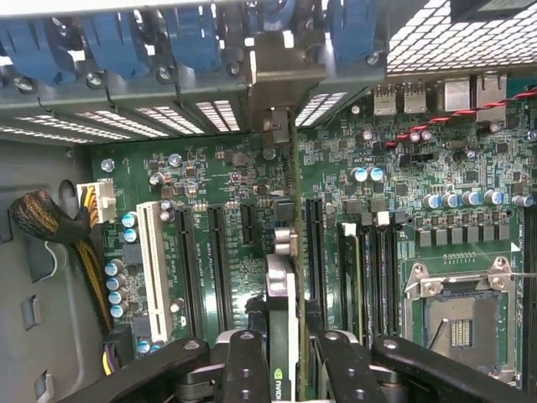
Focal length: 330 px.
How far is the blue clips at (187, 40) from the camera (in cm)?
8.6
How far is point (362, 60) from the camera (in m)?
0.097
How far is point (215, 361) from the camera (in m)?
0.099
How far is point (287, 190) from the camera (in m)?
0.209
